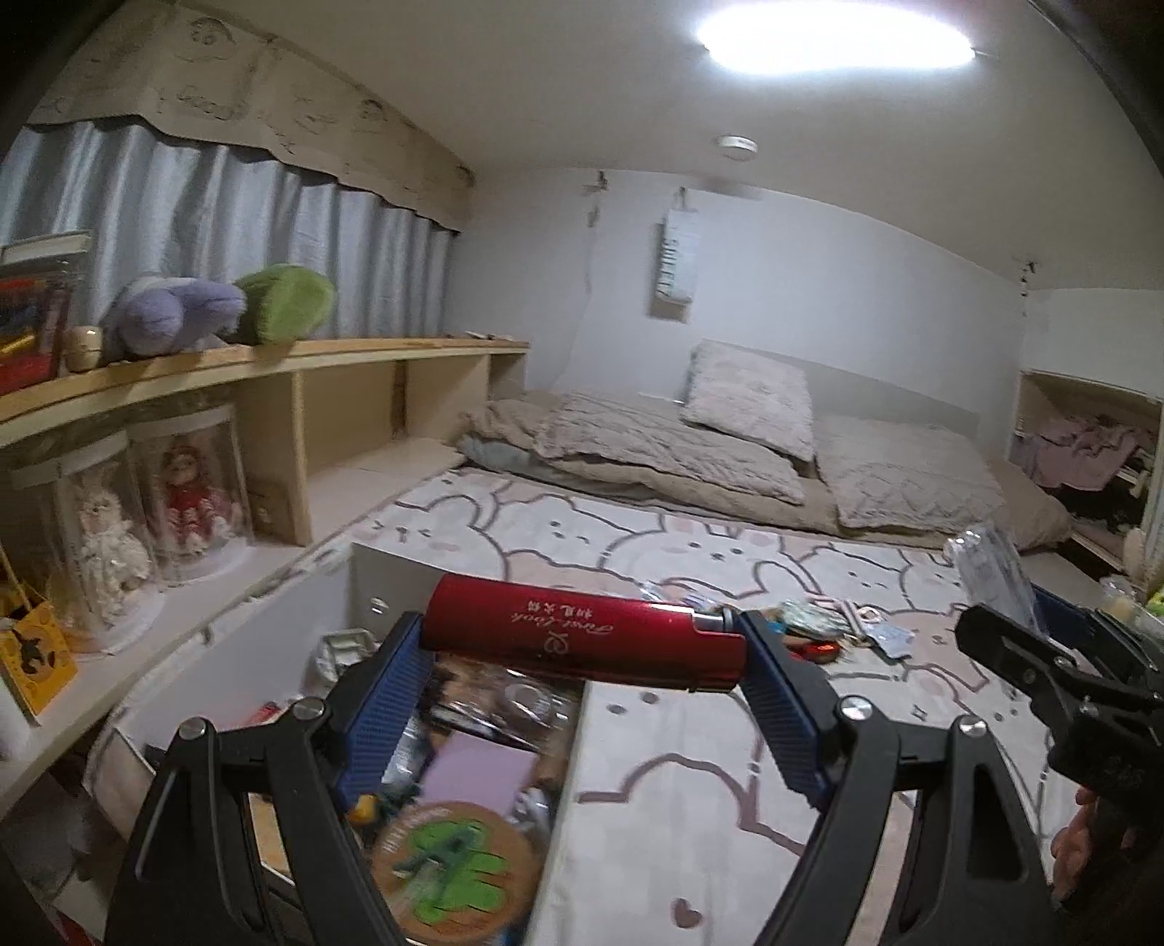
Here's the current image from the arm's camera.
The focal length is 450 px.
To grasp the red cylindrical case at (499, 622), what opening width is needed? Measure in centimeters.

Around 2.0 centimeters

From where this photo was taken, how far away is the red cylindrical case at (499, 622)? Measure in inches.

Around 4.0 inches

